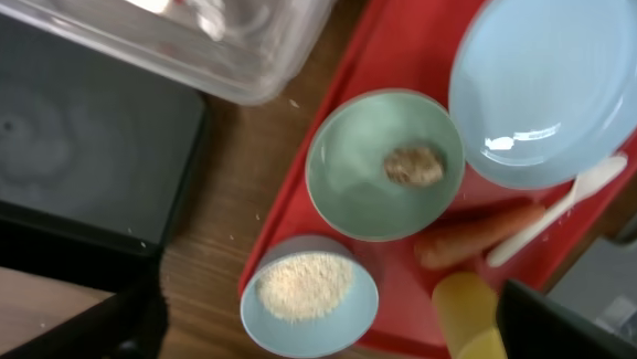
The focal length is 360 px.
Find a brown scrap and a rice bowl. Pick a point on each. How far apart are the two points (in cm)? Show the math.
Brown scrap: pixel (418, 167), depth ≈ 28.2 cm
Rice bowl: pixel (308, 295), depth ≈ 34.5 cm
Gap in the image plane ≈ 15.3 cm
Depth gap = 34.5 - 28.2 = 6.3 cm
Distance = sqrt(gap in the image plane^2 + depth gap^2) = sqrt(15.3^2 + 6.3^2) = 16.5 cm
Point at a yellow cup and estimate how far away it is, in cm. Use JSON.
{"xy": [470, 318], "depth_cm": 31.4}
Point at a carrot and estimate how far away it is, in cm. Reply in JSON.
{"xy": [480, 235], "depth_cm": 32.4}
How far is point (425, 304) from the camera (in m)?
0.388
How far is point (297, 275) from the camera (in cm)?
33.4
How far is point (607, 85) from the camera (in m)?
0.304
